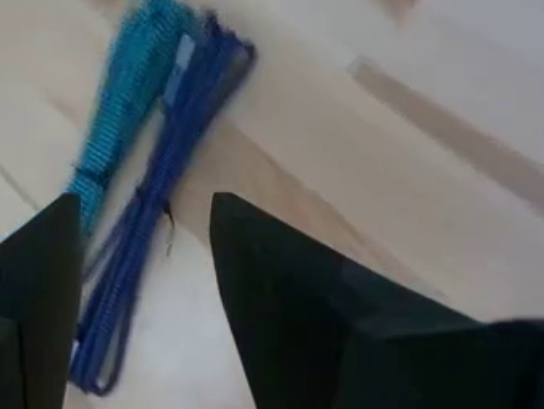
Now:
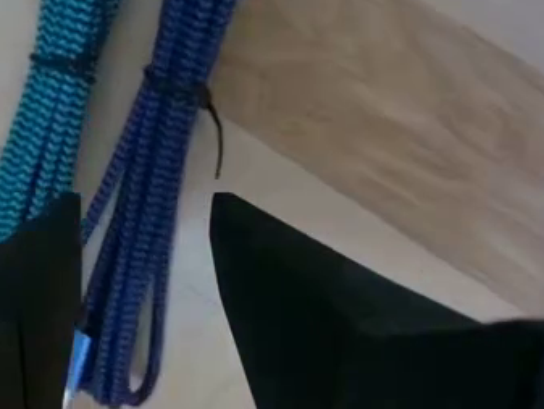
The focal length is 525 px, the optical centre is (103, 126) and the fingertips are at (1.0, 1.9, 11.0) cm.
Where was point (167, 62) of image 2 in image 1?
[146, 184]
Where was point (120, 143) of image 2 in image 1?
[116, 225]
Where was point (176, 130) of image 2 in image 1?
[145, 222]
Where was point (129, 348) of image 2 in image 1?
[100, 359]
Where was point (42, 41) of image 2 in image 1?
[82, 163]
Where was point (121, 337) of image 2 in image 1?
[96, 348]
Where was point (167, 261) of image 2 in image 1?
[133, 304]
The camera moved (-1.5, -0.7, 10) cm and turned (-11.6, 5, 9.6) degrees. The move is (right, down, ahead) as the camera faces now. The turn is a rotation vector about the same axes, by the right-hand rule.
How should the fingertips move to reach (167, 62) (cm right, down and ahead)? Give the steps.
Same point in image 1: (146, 184)
Lens distortion: small
Corrected for the turn = (146, 184) rotated by (11.6, -5, -9.6) degrees = (100, 74)
Disparity in x = 100 - 167 = -67 px
Pixels from centre = 100 - 103 = -3 px
Depth = (focal length · move right - pixels from centre · move ahead) / disparity = (525 · (-1.5) - (-3) · 10) / (-67) = (-787.5 - (-30)) / (-67) = -757.5 / (-67) = 11.3 cm
Right of the camera = (x - centre x) · depth / focal length = (167 - 103) · 11.3 / 525 = 1.4 cm
Down from the camera = (y - centre y) · depth / focal length = (62 - 126) · 11.3 / 525 = -1.4 cm
From the fingertips = (right, down, depth) - fingertips = (1.4, -1.4, 11.3) - (1.0, 1.9, 11.0) = (0.4, -3.3, 0.3) cm
If I closed now, would that point be between the fingertips? no
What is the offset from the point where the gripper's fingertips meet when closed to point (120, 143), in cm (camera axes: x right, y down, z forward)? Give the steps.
Same point in image 1: (116, 225)
Lens distortion: small
Corrected for the turn = (116, 225) rotated by (11.6, -5, -9.6) degrees = (78, 118)
Disparity in x = 78 - 120 = -42 px
Pixels from centre = 78 - 103 = -25 px
Depth = (focal length · move right - pixels from centre · move ahead) / disparity = (525 · (-1.5) - (-25) · 10) / (-42) = (-787.5 - (-250)) / (-42) = -537.5 / (-42) = 12.8 cm
Right of the camera = (x - centre x) · depth / focal length = (120 - 103) · 12.8 / 525 = 0.4 cm
Down from the camera = (y - centre y) · depth / focal length = (143 - 126) · 12.8 / 525 = 0.4 cm
From the fingertips = (right, down, depth) - fingertips = (0.4, 0.4, 12.8) - (1.0, 1.9, 11.0) = (-0.6, -1.5, 1.8) cm
If I closed now, would that point be between the fingertips? no
